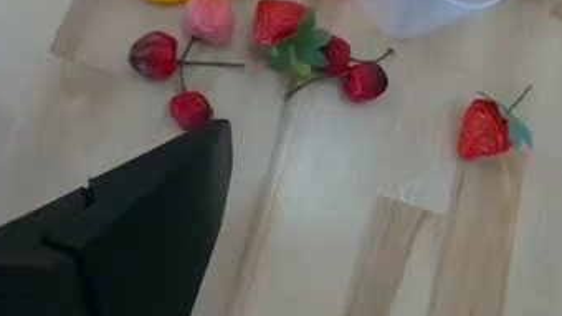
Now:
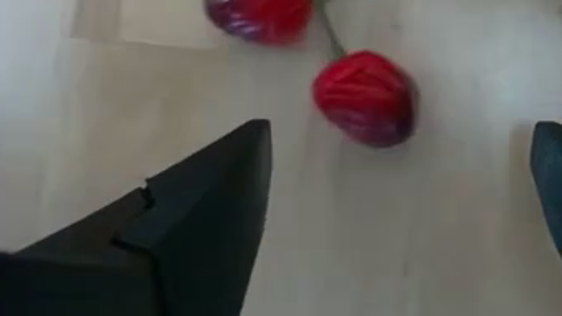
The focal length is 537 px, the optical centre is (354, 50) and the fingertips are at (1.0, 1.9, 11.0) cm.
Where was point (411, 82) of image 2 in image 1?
[211, 108]
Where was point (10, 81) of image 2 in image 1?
[6, 69]
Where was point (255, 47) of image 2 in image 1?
[145, 79]
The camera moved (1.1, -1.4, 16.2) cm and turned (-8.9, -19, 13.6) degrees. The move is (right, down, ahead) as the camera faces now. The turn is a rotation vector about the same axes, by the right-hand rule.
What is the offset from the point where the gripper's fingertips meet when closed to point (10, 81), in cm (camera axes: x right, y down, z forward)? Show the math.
Same point in image 1: (6, 69)
Lens distortion: small
With the camera's turn undone = (6, 69) rotated by (8.9, 19, -13.6) degrees = (223, 39)
Parallax in x = 223 - 10 = 213 px
Pixels from centre = 223 - 354 = -131 px
Depth = (focal length * move right - pixels from centre * move ahead) / parallax = (537 * 1.1 - (-131) * 16.2) / 213 = (590.7 - (-2122.2)) / 213 = 2712.9 / 213 = 12.7 cm
Right of the camera = (x - centre x) * depth / focal length = (10 - 354) * 12.7 / 537 = -8.1 cm
Down from the camera = (y - centre y) * depth / focal length = (81 - 50) * 12.7 / 537 = 0.7 cm
Offset = (right, down, depth) - fingertips = (-8.1, 0.7, 12.7) - (1.0, 1.9, 11.0) = (-9.1, -1.2, 1.7) cm
Would the fingertips close on that exact spot? no
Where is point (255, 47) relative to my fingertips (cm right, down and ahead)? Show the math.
Same point in image 1: (145, 79)
Lens distortion: small
With the camera's turn undone = (145, 79) rotated by (8.9, 19, -13.6) degrees = (334, 21)
Parallax in x = 334 - 255 = 79 px
Pixels from centre = 334 - 354 = -20 px
Depth = (focal length * move right - pixels from centre * move ahead) / parallax = (537 * 1.1 - (-20) * 16.2) / 79 = (590.7 - (-324)) / 79 = 914.7 / 79 = 11.6 cm
Right of the camera = (x - centre x) * depth / focal length = (255 - 354) * 11.6 / 537 = -2.1 cm
Down from the camera = (y - centre y) * depth / focal length = (47 - 50) * 11.6 / 537 = -0.1 cm
Offset = (right, down, depth) - fingertips = (-2.1, -0.1, 11.6) - (1.0, 1.9, 11.0) = (-3.1, -2.0, 0.6) cm
Would the fingertips close on that exact spot? maybe
